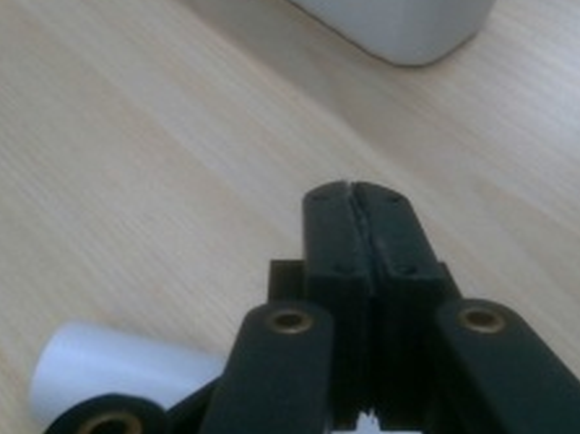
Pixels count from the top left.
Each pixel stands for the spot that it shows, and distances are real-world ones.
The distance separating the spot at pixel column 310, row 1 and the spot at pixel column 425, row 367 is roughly 0.188 m.
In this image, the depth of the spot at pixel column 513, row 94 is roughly 0.226 m.
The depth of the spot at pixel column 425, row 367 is 0.078 m.
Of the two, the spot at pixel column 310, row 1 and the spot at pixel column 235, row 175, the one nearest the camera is the spot at pixel column 235, row 175.
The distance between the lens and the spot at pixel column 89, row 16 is 0.230 m.
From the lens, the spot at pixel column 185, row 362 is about 0.127 m away.
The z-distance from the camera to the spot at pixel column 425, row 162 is 0.204 m.
